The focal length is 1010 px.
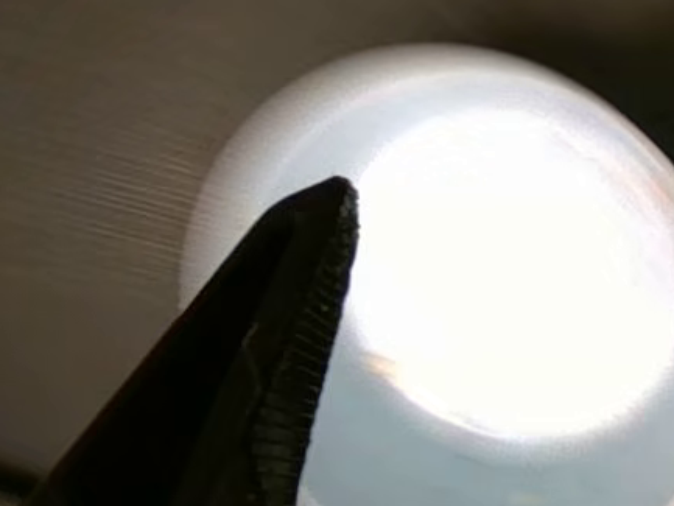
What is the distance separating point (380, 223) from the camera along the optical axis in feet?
0.912

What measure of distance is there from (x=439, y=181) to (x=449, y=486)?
3.22 inches

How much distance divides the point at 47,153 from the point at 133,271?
0.136 ft

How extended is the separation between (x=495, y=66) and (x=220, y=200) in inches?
3.50

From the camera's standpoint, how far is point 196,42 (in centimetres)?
28.8

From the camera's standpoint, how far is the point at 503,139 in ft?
0.842

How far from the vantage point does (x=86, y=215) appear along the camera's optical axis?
314mm

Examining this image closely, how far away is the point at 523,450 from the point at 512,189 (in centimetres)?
7.3

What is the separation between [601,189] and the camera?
24.8cm

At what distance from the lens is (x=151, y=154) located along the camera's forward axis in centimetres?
30.0

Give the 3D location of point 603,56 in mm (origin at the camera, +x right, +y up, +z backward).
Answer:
(65, 49, -242)

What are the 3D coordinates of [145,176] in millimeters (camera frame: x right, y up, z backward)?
(-50, 21, -303)

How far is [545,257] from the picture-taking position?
0.853 ft

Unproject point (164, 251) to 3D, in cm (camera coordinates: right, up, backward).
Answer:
(-4.6, 0.0, -30.5)

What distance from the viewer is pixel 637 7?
9.27 inches

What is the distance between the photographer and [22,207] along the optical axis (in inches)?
12.74
